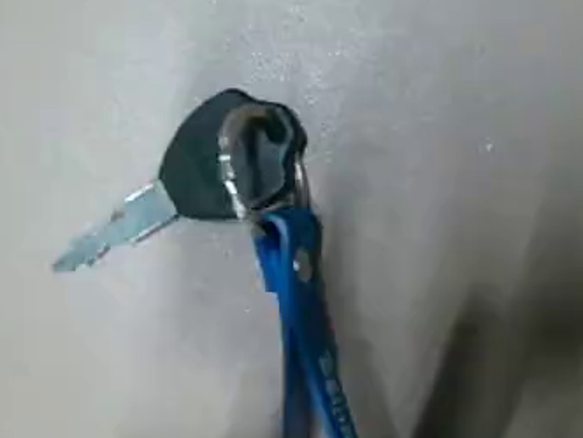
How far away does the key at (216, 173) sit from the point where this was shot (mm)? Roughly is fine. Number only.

152

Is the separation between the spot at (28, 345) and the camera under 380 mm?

yes

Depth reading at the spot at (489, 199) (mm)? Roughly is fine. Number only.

156

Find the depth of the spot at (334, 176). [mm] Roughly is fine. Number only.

160

